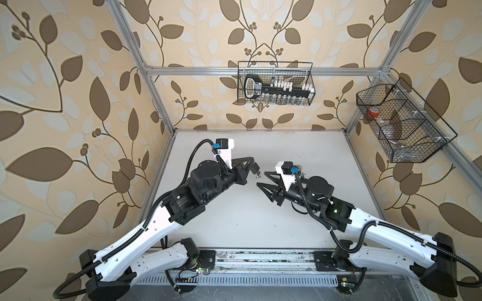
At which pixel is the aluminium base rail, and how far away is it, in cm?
(270, 268), 74.4 cm
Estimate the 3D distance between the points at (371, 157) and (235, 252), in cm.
85.2
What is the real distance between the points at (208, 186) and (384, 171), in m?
0.930
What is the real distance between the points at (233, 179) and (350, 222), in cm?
33.8
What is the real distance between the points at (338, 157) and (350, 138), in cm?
25.6
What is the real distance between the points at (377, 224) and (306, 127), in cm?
85.0
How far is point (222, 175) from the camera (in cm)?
51.2
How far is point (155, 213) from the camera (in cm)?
44.5
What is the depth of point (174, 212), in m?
0.442
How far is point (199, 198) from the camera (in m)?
0.468
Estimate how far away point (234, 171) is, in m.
0.538
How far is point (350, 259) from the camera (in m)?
0.620
